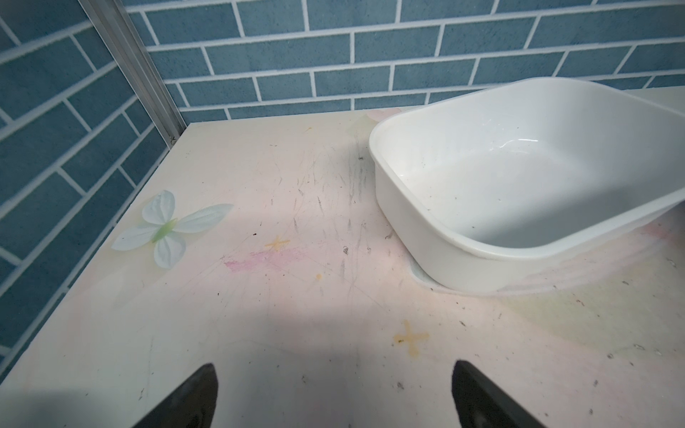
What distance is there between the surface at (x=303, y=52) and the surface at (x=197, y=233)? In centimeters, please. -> Estimated: 28.2 cm.
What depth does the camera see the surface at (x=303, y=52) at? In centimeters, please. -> 34.9 cm, roughly.
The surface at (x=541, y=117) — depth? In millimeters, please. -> 272 mm, roughly.
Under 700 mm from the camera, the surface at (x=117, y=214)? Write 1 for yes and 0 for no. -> 1
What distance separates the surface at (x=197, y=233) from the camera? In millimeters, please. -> Maybe 246 mm.
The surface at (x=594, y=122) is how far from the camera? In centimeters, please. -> The depth is 23.9 cm.
